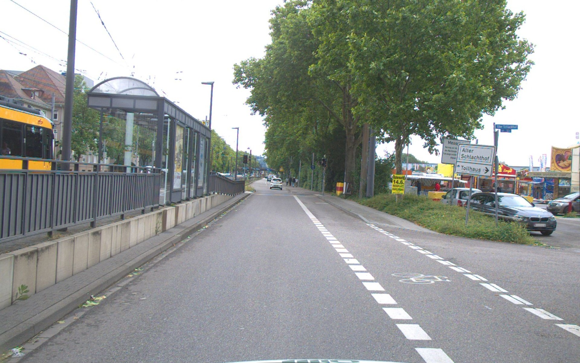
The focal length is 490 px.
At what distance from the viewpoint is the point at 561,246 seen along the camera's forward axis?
48.7ft

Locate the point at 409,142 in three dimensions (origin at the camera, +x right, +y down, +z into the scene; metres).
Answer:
(6.53, -1.95, 27.81)

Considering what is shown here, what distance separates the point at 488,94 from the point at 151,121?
1538cm

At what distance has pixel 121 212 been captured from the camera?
346 inches

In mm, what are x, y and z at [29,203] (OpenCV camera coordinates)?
(-3070, 275, 5648)

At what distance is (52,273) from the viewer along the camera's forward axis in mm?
5782

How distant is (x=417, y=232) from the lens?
15535mm

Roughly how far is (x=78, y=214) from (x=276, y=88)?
30.7m

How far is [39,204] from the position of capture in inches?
226

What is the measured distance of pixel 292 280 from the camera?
23.8 feet

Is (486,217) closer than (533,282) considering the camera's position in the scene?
No

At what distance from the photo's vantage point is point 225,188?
86.2 ft

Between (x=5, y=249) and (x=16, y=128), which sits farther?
(x=16, y=128)

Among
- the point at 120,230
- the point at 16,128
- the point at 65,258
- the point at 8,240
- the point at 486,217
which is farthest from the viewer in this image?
the point at 16,128

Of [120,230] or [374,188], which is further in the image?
[374,188]

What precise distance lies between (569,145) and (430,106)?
2711 cm

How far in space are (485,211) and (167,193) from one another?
1218 centimetres

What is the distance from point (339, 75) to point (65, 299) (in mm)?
23273

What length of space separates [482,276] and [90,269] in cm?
603

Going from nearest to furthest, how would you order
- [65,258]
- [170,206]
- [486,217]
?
[65,258] < [170,206] < [486,217]

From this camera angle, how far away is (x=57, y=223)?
20.6 feet

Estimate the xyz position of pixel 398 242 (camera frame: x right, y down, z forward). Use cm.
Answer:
(258, 151, 1215)

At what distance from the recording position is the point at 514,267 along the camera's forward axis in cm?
917
